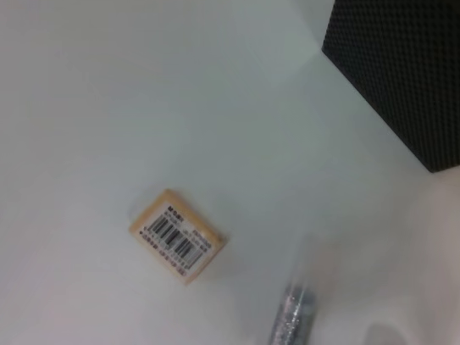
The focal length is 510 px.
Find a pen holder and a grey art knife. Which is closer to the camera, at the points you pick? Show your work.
Pen holder: at (449, 47), depth ≈ 12.9 cm
Grey art knife: at (293, 319), depth ≈ 19.8 cm
Depths: 12.9 < 19.8
Closer to the camera: pen holder
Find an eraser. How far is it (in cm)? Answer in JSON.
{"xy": [177, 235], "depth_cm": 20.1}
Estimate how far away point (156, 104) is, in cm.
21.4
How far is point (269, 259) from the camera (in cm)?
20.5
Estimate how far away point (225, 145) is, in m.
0.212
